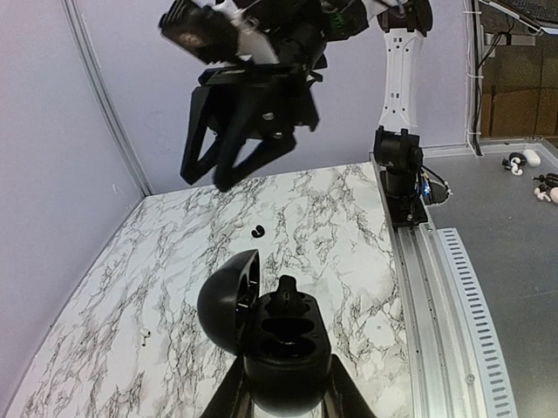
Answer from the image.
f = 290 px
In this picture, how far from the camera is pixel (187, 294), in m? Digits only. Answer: 0.497
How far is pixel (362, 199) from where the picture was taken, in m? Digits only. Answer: 0.600
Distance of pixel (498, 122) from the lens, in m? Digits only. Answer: 2.043
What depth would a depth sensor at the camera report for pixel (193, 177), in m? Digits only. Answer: 0.234
